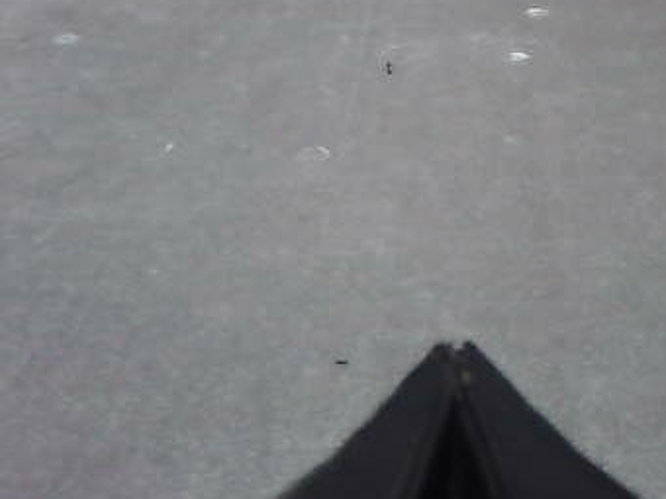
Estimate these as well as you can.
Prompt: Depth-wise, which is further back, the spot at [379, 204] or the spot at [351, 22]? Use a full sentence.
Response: Of the spot at [379, 204] and the spot at [351, 22], the camera is farther from the spot at [351, 22].

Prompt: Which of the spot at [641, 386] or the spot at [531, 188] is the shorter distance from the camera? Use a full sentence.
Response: Between the spot at [641, 386] and the spot at [531, 188], the one more in the foreground is the spot at [641, 386].

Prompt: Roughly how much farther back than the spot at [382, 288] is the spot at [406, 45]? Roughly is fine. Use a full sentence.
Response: Depth-wise, the spot at [406, 45] exceeds the spot at [382, 288] by 19 cm.

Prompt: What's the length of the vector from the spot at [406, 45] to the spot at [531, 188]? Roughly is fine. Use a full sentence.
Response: The straight-line distance between the spot at [406, 45] and the spot at [531, 188] is 18 cm.

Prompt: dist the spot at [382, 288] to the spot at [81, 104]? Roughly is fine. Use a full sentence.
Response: In the real scene, the spot at [382, 288] and the spot at [81, 104] are separated by 25 cm, point to point.

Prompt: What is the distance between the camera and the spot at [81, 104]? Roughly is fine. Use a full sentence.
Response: The depth of the spot at [81, 104] is 51 cm.

